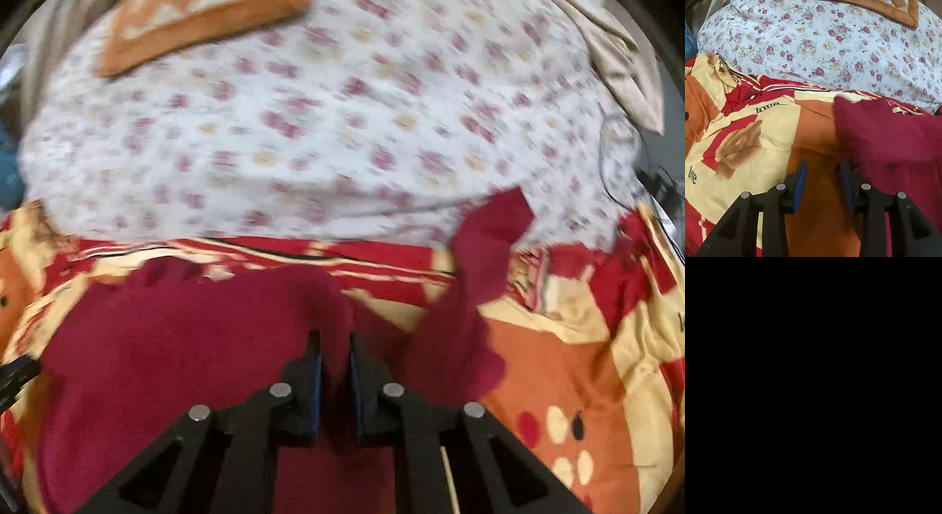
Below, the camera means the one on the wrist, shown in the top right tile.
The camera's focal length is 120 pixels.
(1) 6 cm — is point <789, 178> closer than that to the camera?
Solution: No.
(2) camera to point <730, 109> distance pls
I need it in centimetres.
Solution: 24.3 cm.
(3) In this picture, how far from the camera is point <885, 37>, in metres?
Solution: 0.257 m.
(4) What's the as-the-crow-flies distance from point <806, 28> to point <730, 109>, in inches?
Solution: 11.9 in.
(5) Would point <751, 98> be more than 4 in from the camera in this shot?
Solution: Yes.
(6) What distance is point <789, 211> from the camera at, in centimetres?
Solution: 6.4 cm.
